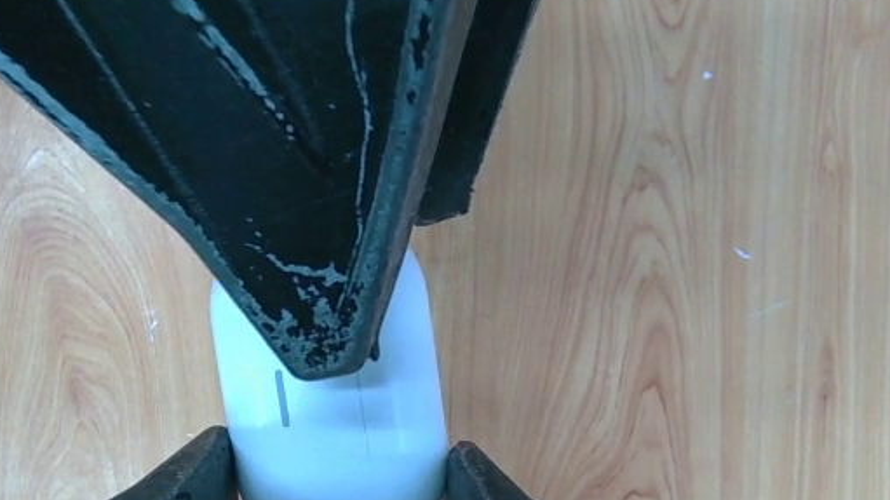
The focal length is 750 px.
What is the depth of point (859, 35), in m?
0.27
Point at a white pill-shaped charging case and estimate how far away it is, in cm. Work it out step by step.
Location: (338, 438)
Edges: (230, 433), (441, 398)
Size in pixels = √((441 − 230)² + (433 − 398)²) = 214 px
Physical size ≈ 3.8 cm
Distance = focal length × physical size ÷ size in pixels = 750 × 3.8 ÷ 214 = 13.3 cm
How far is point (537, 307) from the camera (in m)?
0.27
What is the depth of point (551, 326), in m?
0.27
